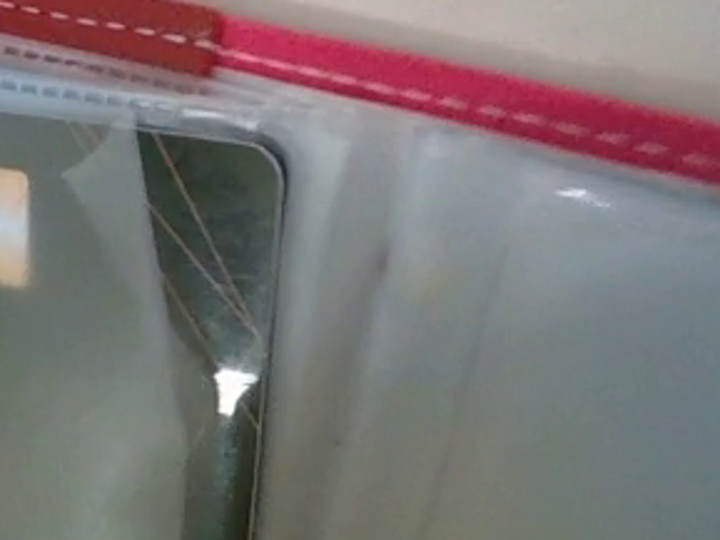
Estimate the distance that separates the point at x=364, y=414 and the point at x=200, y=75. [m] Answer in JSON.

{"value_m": 0.031}

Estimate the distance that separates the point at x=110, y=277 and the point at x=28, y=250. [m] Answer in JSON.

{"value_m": 0.009}

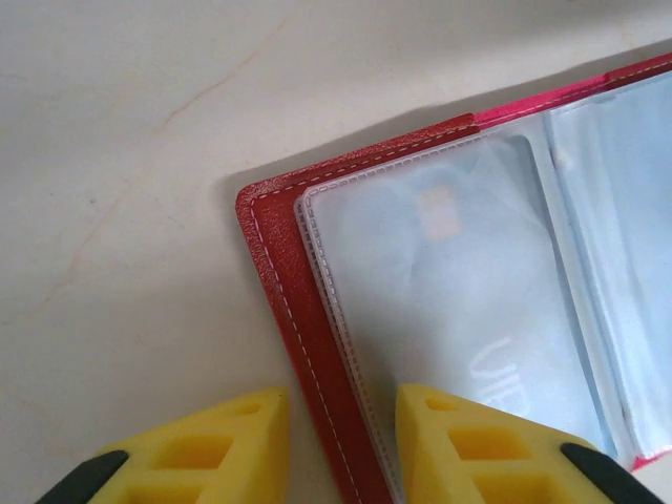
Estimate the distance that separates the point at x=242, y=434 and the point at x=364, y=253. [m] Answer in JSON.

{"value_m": 0.046}

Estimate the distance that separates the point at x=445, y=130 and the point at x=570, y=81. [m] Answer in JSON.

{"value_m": 0.045}

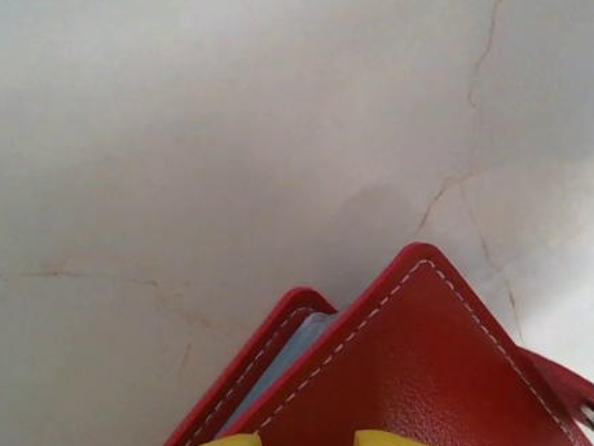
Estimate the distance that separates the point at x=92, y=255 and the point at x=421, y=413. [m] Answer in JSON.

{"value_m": 0.066}

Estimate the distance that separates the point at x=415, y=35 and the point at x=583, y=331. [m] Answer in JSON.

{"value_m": 0.092}

